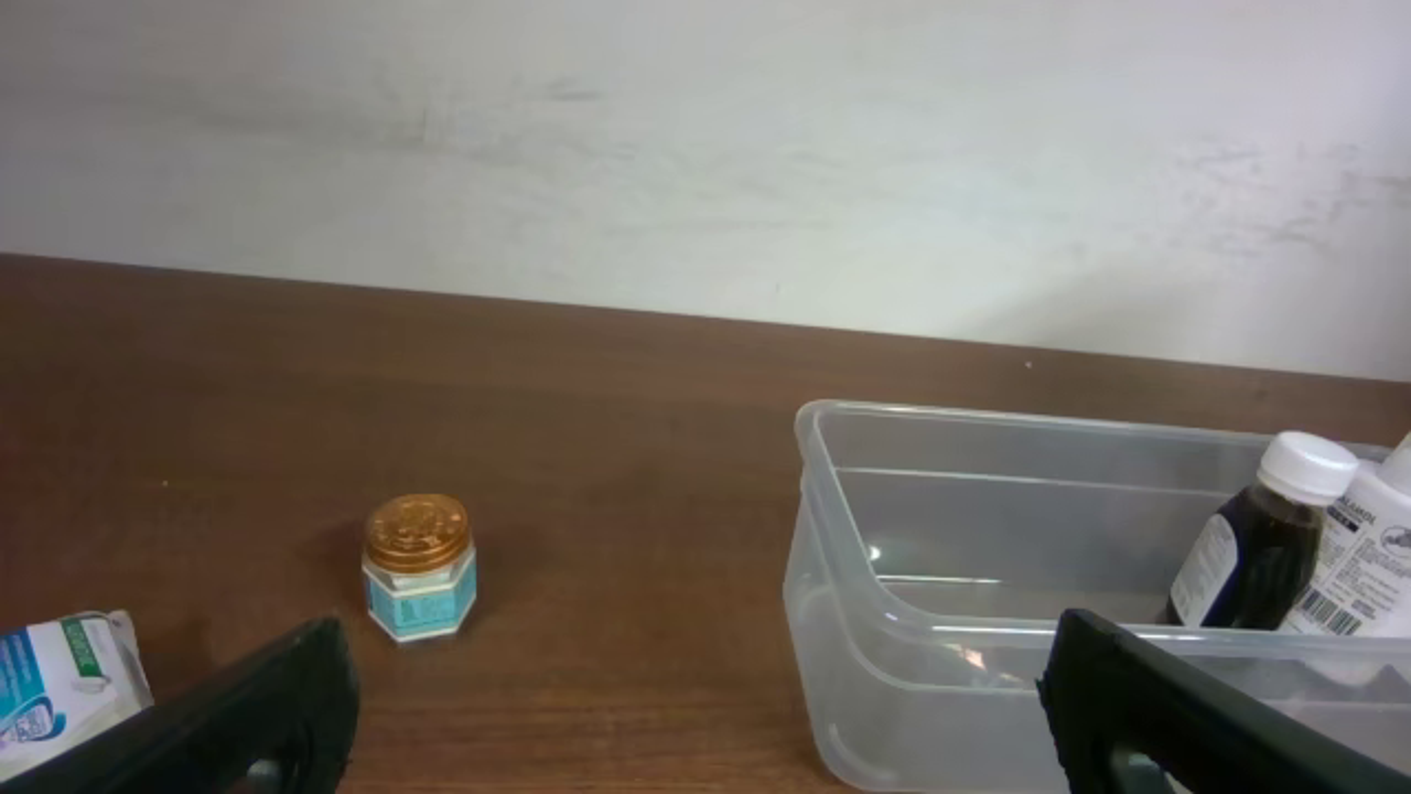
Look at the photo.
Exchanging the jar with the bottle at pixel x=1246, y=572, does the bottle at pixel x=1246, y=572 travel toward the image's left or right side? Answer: left
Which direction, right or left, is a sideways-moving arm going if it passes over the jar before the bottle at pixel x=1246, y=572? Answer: right
